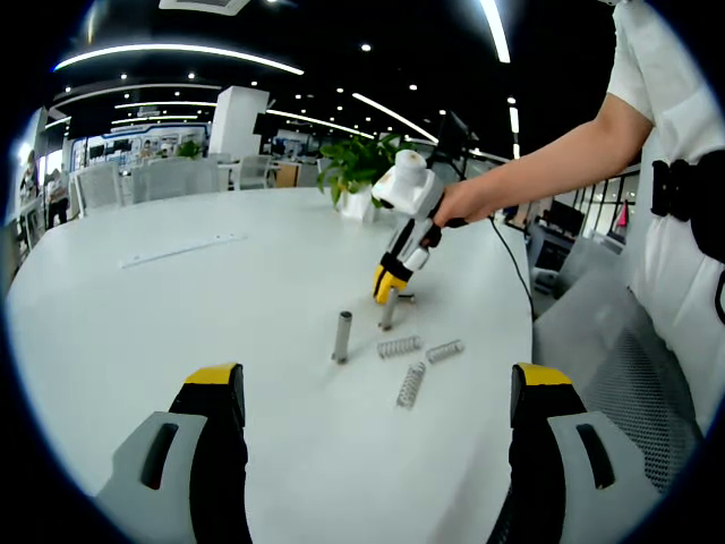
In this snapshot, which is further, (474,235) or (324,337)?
(474,235)

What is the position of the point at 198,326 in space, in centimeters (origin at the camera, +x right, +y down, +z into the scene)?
(-19.8, 7.0, 21.6)

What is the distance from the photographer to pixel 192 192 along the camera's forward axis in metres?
0.80

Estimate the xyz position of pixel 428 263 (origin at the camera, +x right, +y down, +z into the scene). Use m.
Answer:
(0.130, -0.005, 0.542)

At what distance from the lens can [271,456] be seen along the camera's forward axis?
0.12 m

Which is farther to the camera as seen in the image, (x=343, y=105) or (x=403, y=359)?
(x=343, y=105)

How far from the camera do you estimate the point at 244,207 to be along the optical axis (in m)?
0.69

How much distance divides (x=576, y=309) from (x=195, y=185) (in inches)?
50.83

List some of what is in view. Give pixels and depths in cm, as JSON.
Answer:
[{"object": "pins", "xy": [341, 336], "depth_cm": 21.3}]

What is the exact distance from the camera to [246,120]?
4.34m

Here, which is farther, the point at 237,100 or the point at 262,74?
the point at 237,100

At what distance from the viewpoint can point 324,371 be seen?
0.704ft

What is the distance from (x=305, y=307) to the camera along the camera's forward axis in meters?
0.30

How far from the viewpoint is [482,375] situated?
23.9cm

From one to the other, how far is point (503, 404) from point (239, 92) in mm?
6468

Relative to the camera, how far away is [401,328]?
0.30 metres

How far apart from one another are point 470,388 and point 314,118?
7007mm

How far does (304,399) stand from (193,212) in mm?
686
